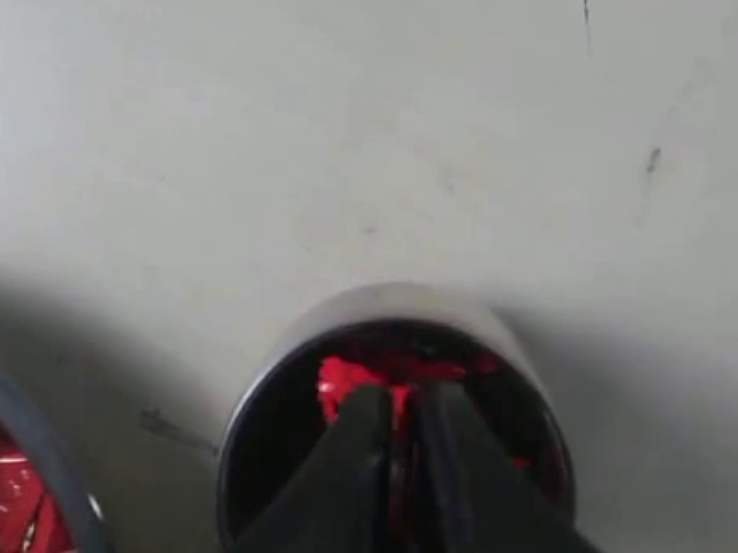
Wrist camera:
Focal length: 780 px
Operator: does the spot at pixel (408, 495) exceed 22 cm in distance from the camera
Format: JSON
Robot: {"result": false}
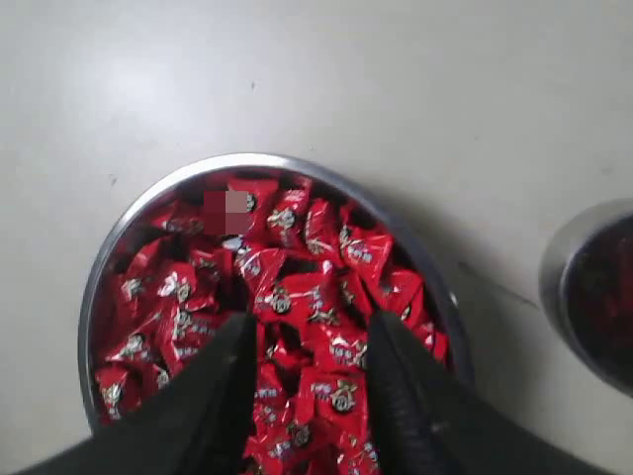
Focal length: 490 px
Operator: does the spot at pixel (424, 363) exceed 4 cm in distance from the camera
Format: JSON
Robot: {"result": true}
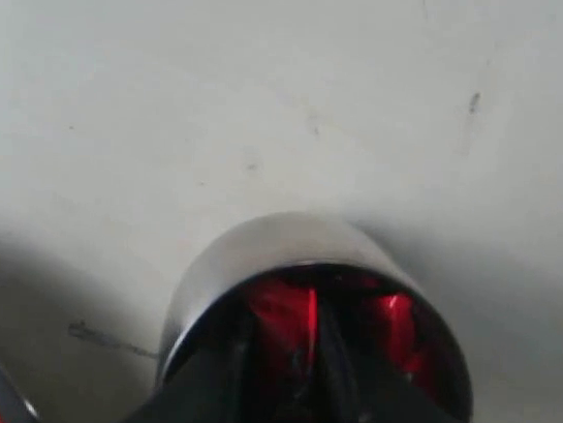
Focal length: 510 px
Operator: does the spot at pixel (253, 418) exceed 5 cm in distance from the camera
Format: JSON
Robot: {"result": true}
